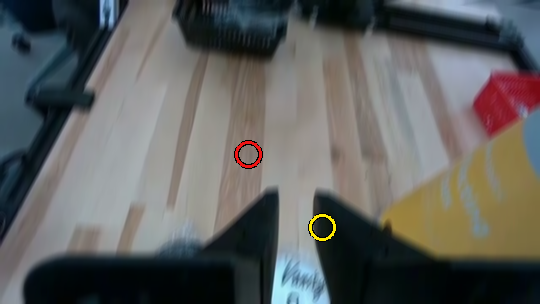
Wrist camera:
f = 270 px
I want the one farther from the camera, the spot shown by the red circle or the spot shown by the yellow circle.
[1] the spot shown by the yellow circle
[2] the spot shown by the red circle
2
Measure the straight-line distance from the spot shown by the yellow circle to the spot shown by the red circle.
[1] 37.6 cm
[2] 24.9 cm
2
